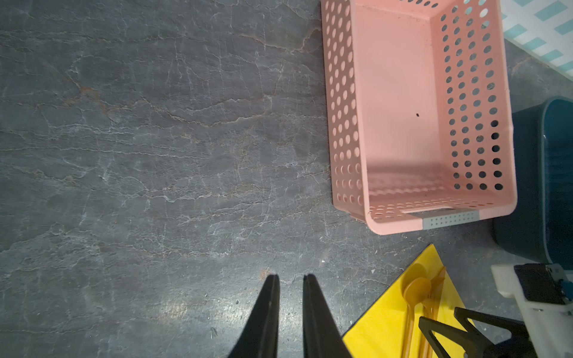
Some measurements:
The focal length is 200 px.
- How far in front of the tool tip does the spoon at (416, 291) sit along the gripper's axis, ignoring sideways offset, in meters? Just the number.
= 0.122
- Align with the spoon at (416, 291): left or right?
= right
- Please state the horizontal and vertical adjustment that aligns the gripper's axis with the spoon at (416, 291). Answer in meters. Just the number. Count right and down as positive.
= (0.184, 0.184)
